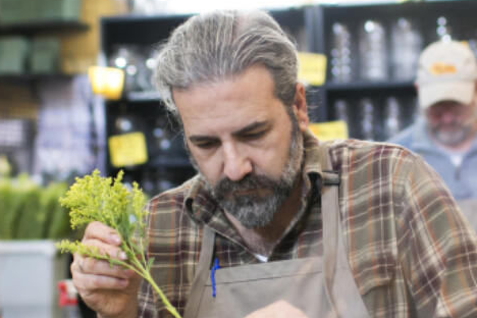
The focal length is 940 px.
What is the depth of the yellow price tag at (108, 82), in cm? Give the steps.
Endpoints: (88, 80), (125, 80)
Physical size ≈ 20.4 cm
Apparent size = 125 − 88 = 37 px
Depth = focal length × physical size ÷ apparent size = 940 × 20.4 ÷ 37 = 518.3 cm
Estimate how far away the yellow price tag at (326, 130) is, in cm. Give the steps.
Endpoints: (309, 130), (347, 125)
Physical size ≈ 15.9 cm
Apparent size = √((347 − 309)² + (130 − 125)²) = 38 px
Depth = focal length × physical size ÷ apparent size = 940 × 15.9 ÷ 38 = 393.3 cm
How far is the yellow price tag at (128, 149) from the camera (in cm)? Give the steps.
Endpoints: (108, 149), (147, 149)
Physical size ≈ 15.0 cm
Apparent size = 147 − 108 = 39 px
Depth = focal length × physical size ÷ apparent size = 940 × 15.0 ÷ 39 = 361.5 cm
